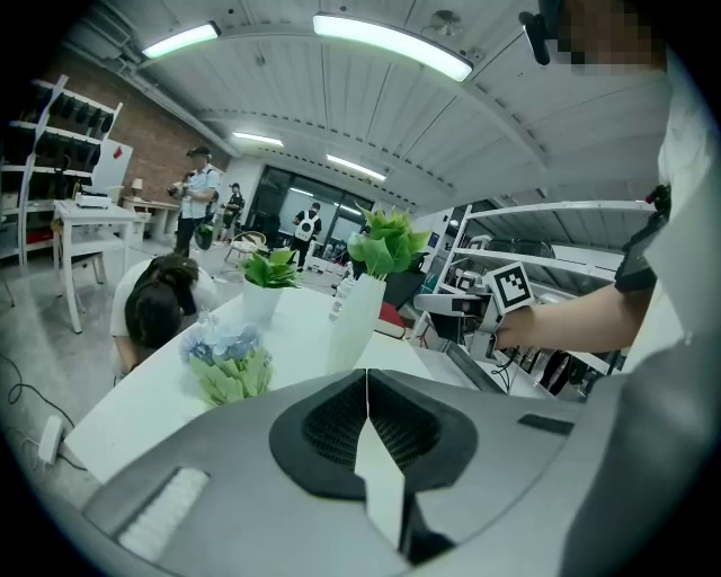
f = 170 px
(1) How far away does the point at (385, 152) sit from the point where this was shot, in centimeters? Say it as you would aloud.
Solution: Two hundred sixty-three centimetres
(2) How far away does the point at (417, 186) sit from the point where this was shot, in centimeters? Say it as you would aloud.
Solution: Three hundred forty-three centimetres
(3) How far away does the point at (343, 362) sit from the point where this was shot, in centimeters? Say it as you would aloud.
Solution: Thirty-one centimetres
